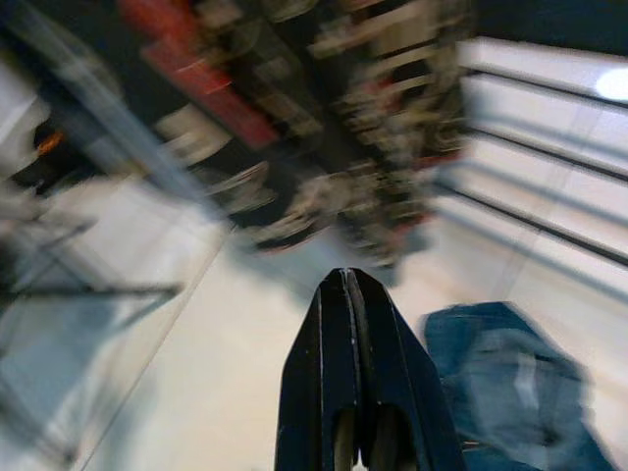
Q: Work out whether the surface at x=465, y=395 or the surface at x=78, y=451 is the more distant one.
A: surface at x=78, y=451
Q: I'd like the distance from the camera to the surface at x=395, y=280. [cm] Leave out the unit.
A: 70.8
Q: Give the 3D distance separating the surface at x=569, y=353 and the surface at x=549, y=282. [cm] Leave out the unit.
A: 10.9
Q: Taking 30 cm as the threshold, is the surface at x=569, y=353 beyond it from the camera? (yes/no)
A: Yes
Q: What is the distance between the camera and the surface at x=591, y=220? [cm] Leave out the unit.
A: 62.1
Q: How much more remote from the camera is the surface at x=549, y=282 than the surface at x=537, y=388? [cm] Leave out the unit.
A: 8.4
